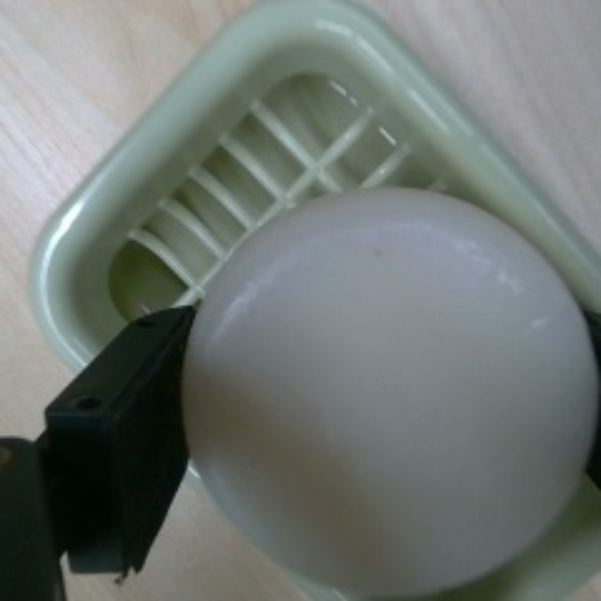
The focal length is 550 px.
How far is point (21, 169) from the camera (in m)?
0.13
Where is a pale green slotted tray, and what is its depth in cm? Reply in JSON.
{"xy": [304, 113], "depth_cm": 11.9}
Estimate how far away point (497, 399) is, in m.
0.07
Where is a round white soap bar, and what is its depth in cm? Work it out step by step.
Location: (389, 381)
Edges: (184, 393), (597, 393)
Size in the image = 597 - 184 = 413 px
Physical size ≈ 5.9 cm
Depth = focal length × physical size / size in the image = 550 × 5.9 / 413 = 7.9 cm
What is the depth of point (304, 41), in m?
0.09
